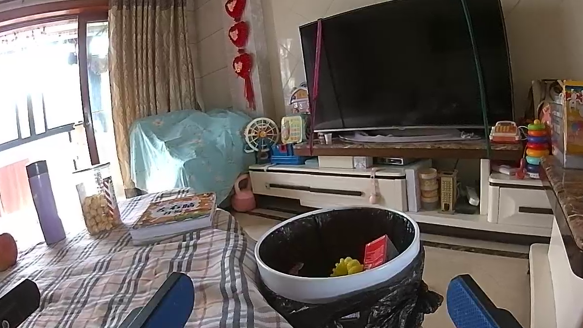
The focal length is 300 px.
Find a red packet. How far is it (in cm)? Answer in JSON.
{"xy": [381, 250], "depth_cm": 35.6}
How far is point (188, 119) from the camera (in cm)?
229.4
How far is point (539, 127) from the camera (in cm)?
100.3
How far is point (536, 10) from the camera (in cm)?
106.4
